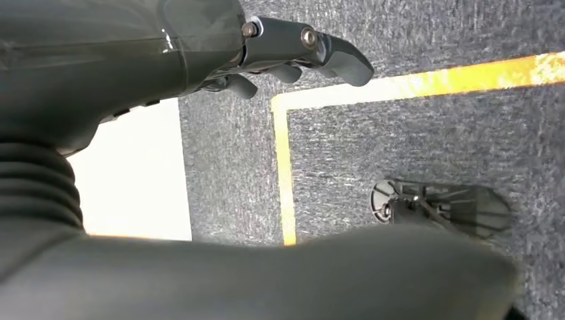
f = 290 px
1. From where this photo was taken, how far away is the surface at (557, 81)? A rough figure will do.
15 in
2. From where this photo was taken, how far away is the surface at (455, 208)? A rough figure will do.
19 in
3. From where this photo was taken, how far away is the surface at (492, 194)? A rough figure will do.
18 in
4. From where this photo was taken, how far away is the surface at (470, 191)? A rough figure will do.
18 in
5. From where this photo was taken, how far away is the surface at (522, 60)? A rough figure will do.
16 in
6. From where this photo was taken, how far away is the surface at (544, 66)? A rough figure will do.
15 in
